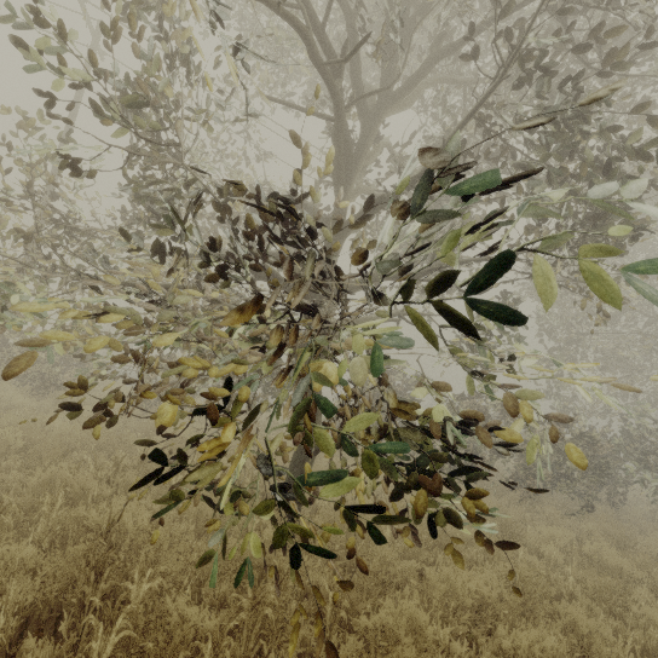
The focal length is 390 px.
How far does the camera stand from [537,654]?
4.17 m

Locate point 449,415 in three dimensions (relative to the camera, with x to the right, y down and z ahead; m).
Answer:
(0.77, 0.55, 2.57)

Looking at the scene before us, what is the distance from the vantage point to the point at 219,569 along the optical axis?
426 cm

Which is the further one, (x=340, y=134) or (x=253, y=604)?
(x=340, y=134)

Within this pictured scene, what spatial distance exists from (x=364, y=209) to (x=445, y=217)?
2.50m

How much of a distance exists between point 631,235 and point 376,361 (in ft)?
19.1

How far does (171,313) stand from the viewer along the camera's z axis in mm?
2887

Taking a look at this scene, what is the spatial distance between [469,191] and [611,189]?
2.24ft

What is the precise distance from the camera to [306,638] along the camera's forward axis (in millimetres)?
3807

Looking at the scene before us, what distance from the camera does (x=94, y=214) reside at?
19.5 ft

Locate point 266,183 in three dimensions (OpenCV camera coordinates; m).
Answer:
(-1.62, -3.81, 9.78)

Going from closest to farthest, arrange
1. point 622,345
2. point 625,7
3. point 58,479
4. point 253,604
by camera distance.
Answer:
point 253,604, point 625,7, point 58,479, point 622,345

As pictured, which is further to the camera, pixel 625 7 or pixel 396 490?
pixel 625 7

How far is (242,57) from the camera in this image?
268 cm

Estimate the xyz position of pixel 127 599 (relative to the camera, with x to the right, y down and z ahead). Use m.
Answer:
(-1.80, 2.40, 3.53)

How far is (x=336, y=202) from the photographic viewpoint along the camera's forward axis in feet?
9.13

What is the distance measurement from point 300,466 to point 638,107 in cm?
658

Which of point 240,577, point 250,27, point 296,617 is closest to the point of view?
point 240,577

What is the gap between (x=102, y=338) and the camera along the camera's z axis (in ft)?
8.06

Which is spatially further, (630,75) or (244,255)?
(630,75)

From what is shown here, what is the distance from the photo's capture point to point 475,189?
107 cm

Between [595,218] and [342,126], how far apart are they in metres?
4.04

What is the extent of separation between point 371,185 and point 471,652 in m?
8.70
